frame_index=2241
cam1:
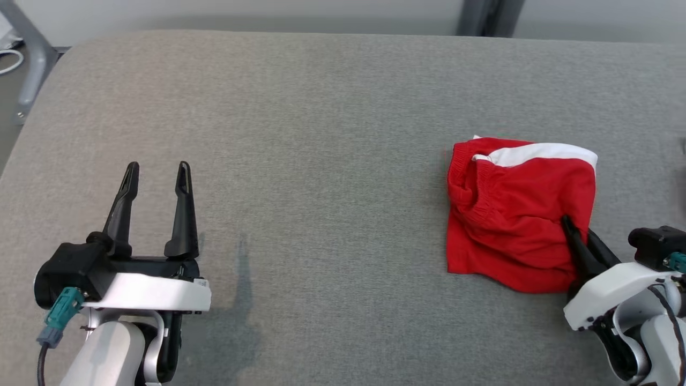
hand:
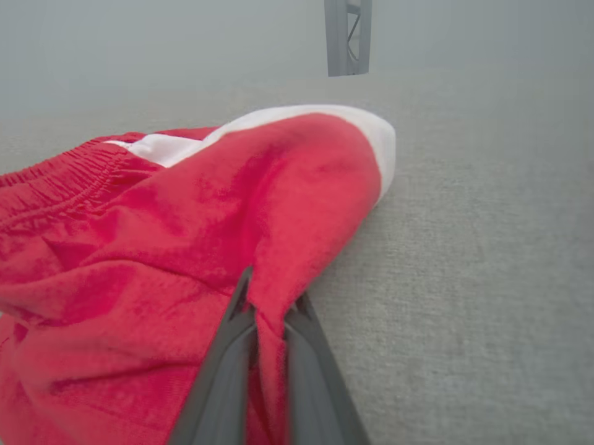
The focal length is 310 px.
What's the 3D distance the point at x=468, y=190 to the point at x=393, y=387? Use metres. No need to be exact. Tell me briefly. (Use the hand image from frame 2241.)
~0.11m
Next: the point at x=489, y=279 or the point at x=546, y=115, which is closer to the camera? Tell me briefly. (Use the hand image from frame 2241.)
The point at x=489, y=279, by the look of it.
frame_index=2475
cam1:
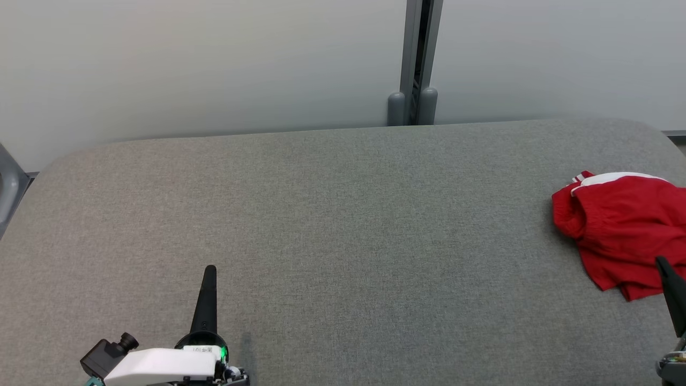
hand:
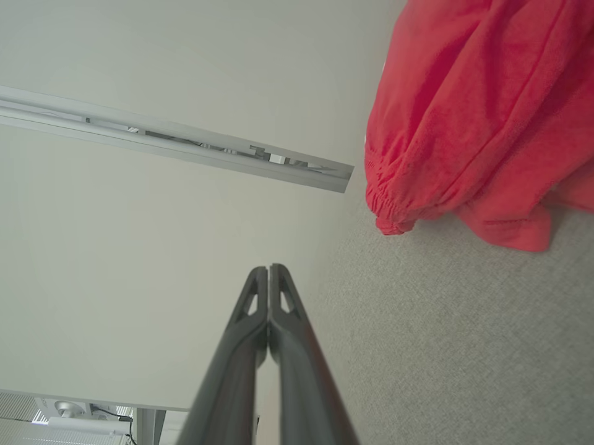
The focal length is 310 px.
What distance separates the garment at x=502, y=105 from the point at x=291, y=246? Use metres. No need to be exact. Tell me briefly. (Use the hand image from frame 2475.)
roughly 0.70m
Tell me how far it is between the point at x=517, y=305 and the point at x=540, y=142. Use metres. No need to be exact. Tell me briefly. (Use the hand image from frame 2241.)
0.12m
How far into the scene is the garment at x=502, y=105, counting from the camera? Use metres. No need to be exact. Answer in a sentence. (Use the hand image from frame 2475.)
That's 0.16m.
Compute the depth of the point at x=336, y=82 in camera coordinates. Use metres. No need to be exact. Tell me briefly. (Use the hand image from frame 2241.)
About 0.29m.
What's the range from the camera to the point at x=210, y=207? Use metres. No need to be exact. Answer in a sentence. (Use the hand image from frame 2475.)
Its depth is about 0.76m.
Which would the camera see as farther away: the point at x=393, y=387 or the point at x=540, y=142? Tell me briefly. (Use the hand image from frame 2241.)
Looks like the point at x=540, y=142.
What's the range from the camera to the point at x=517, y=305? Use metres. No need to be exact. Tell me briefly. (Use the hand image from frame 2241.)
0.12m from the camera.
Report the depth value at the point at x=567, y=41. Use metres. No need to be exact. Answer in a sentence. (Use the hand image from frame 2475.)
The depth is 0.15m.
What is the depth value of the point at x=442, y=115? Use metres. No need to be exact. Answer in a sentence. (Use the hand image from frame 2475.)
The camera is 0.18m from the point at x=442, y=115.
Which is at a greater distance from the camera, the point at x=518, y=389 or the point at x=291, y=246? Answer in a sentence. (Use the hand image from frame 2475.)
The point at x=291, y=246 lies farther out.
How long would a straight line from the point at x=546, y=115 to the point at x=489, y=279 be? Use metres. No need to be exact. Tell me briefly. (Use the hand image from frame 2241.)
Estimated: 0.14m.
